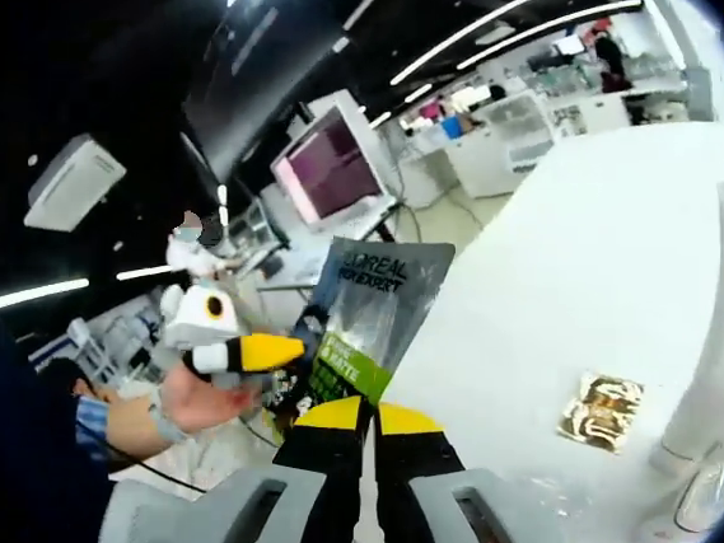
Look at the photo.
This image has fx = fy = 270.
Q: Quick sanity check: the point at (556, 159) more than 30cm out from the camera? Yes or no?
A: Yes
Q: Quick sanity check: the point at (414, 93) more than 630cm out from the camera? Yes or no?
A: No
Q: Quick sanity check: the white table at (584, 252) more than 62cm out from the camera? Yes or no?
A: No
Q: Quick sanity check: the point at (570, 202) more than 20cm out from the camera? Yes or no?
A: Yes
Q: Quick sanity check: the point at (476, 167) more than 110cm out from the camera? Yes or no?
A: Yes
